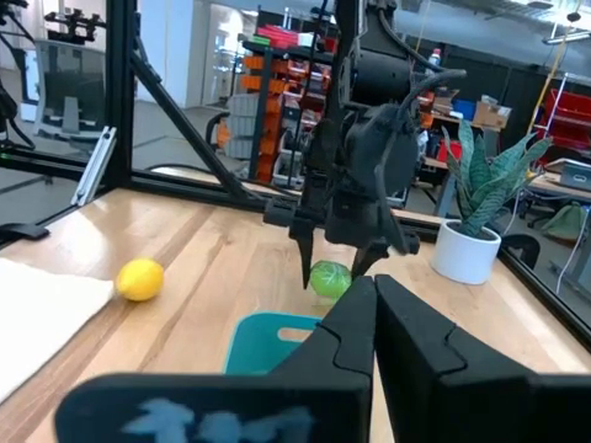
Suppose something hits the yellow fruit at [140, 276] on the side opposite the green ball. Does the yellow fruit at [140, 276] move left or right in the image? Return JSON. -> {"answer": "right"}
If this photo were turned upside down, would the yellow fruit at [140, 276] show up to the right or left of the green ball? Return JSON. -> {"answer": "right"}
